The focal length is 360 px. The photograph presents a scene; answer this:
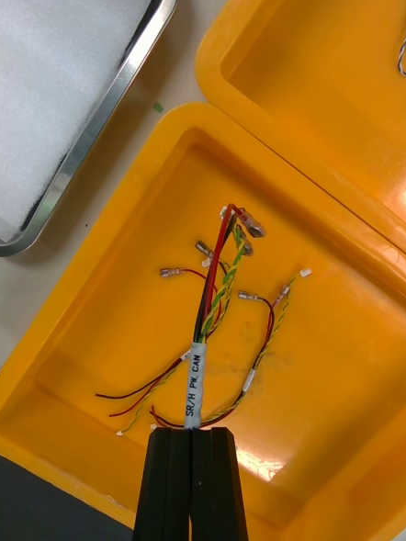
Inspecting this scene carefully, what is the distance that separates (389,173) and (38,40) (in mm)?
285

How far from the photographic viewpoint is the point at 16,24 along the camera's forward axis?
253 mm

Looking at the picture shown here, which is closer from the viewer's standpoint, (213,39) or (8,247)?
(213,39)

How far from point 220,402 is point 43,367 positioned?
16.9 centimetres

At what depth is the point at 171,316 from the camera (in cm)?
32.0

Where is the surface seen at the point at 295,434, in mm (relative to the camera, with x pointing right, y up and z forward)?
(90, -160, 356)

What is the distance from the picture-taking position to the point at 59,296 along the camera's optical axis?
249 mm

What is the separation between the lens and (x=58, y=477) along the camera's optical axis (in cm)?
29.2

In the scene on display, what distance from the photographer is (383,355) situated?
332mm

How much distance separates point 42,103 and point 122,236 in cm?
12.3

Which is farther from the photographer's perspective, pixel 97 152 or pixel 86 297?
pixel 86 297

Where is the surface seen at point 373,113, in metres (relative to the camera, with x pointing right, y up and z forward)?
(0.129, 0.119, 0.274)

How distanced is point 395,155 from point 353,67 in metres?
0.074

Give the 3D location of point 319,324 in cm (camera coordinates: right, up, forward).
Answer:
(10.2, -4.8, 32.2)

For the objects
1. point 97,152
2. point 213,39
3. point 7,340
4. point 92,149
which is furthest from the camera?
point 7,340

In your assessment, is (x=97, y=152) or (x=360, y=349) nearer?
(x=97, y=152)

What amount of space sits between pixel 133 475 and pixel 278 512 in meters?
0.166

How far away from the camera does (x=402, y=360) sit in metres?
0.333

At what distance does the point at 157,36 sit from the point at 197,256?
16.2cm

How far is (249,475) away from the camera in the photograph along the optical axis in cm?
37.0

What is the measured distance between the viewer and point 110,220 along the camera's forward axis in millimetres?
233

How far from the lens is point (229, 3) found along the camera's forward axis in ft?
0.651

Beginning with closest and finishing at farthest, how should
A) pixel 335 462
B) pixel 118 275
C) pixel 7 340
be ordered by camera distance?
1. pixel 118 275
2. pixel 7 340
3. pixel 335 462
